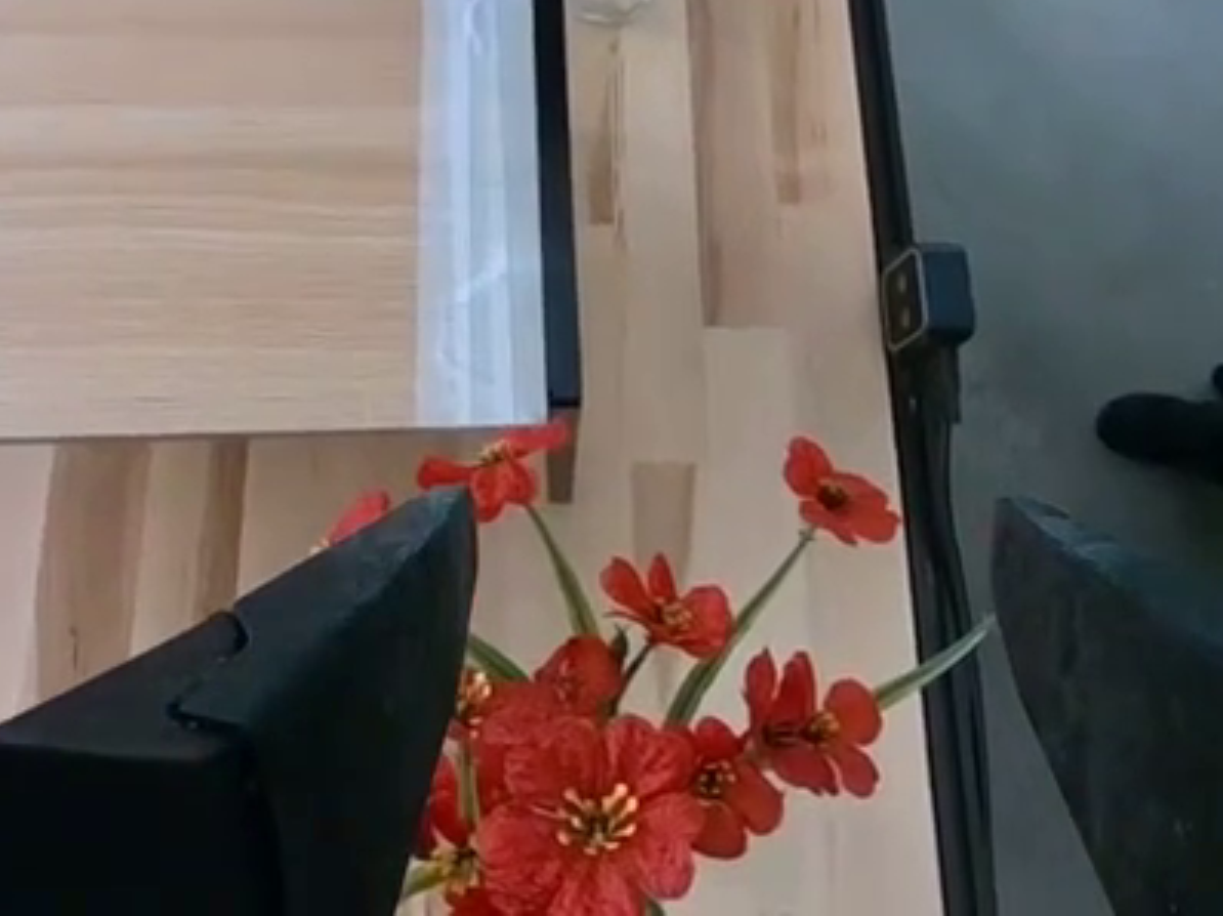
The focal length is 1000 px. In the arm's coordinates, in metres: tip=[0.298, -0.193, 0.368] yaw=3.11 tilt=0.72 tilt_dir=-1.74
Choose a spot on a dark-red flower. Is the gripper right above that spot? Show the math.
Dark-red flower: at (683, 619)
Where the gripper would land: (587, 698)
Offset right in the picture ≈ 0.011 m
Offset up in the picture ≈ 0.007 m
Picture right, in the arm's axes = (cos(yaw), sin(yaw)) = (cos(3.11), sin(3.11)) = (-1.000, 0.032)
Picture up, in the arm's axes = (-sin(yaw), cos(yaw)) = (-0.032, -1.000)
Move = offset right × picture right + offset up × picture up = 0.011 × (-1.000, 0.032) + 0.007 × (-0.032, -1.000) = (-0.011, -0.007) m
Goal = tip + move = (0.298, -0.193) + (-0.011, -0.007) = (0.287, -0.200) m
Length of the move = √((-0.011)² + (-0.007)²) = 0.013 m
Lined up (within 0.02 m)? 0.013 < 0.02, so yes
